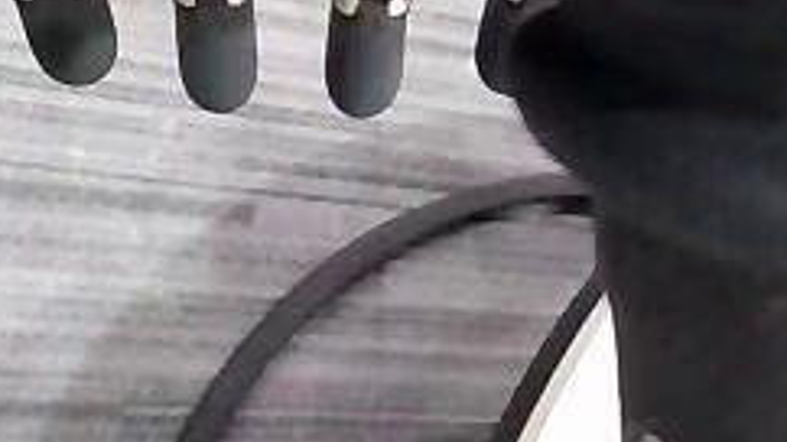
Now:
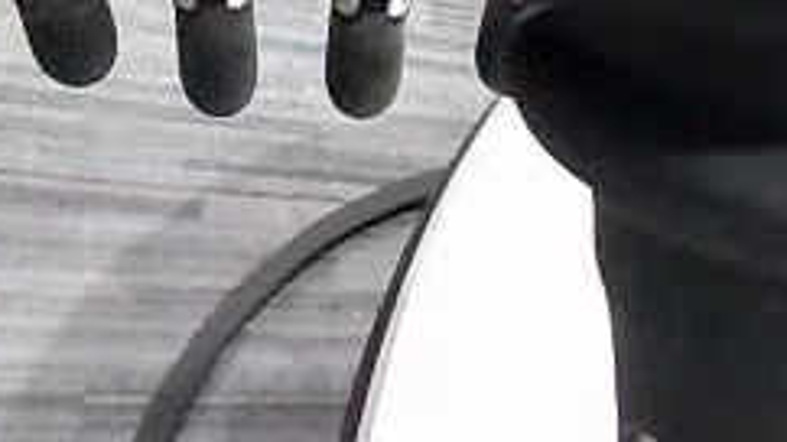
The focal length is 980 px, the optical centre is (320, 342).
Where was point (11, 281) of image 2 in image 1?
[56, 285]
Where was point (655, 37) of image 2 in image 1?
on the gripper
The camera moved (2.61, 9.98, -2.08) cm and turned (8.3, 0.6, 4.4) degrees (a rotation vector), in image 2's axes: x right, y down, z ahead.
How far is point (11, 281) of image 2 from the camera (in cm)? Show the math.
In image 1: (56, 285)
Lens distortion: small
With the camera's turn undone = (56, 285) rotated by (-8.3, -0.6, -4.4) degrees = (46, 448)
Disparity in y = 448 − 281 = 167 px
Pixels from centre = 448 − 342 = 106 px
Depth = (focal length × move down − pixels from centre × move ahead) / disparity = (980 × 9.98 − 106 × (-2.08)) / 167 = (9780.4 − (-220.48)) / 167 = 10000.88 / 167 = 59.9 cm
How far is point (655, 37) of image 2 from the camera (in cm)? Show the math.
In image 1: it moves with the camera, so can't triangulate
Depth ≈ 5.6 cm
